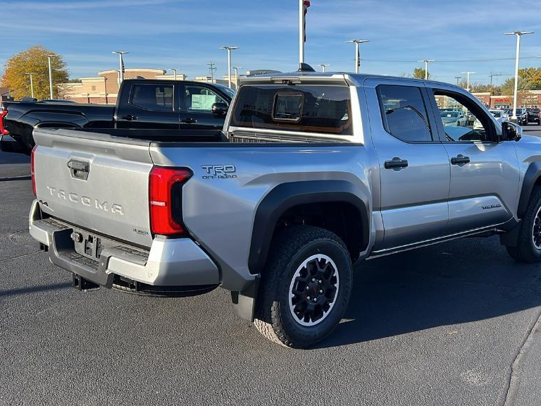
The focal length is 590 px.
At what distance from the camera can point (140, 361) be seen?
3.81m

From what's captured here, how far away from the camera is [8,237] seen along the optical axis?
277 inches

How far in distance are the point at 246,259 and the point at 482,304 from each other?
2.37m

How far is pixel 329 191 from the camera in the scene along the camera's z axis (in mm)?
3990

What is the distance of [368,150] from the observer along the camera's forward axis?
439cm

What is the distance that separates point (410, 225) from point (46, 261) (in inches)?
144

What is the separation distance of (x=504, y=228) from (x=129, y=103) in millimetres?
8523

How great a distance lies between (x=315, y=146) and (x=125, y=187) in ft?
4.32

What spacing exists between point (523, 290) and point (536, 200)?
1195 mm

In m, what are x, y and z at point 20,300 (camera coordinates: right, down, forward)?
(-2.04, 0.80, 4.90)

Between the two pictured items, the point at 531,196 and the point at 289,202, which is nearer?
the point at 289,202

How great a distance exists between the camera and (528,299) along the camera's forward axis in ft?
16.4

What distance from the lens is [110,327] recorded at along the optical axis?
14.3 feet

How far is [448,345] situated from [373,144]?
61.7 inches

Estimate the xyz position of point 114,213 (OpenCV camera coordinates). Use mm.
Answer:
(-939, 62, 3583)

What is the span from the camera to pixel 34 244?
6.68 meters

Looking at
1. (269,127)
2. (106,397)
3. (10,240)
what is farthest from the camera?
(10,240)

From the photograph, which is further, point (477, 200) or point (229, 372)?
point (477, 200)

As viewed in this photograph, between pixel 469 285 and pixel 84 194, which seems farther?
pixel 469 285

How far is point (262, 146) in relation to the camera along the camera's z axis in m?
3.71

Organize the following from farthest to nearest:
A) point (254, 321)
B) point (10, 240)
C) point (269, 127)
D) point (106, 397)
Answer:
point (10, 240) > point (269, 127) > point (254, 321) > point (106, 397)

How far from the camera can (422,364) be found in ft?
12.4

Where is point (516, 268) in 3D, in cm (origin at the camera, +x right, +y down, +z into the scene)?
(256, 68, 600)
